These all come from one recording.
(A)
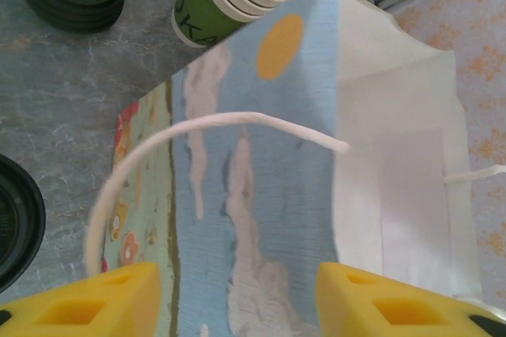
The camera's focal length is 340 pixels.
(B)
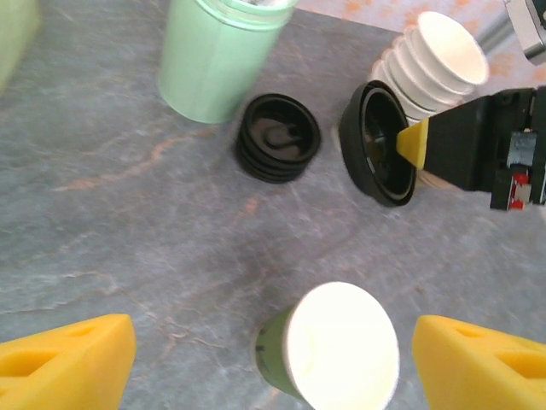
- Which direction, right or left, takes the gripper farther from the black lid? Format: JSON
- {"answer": "left"}
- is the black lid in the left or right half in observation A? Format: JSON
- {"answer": "left"}
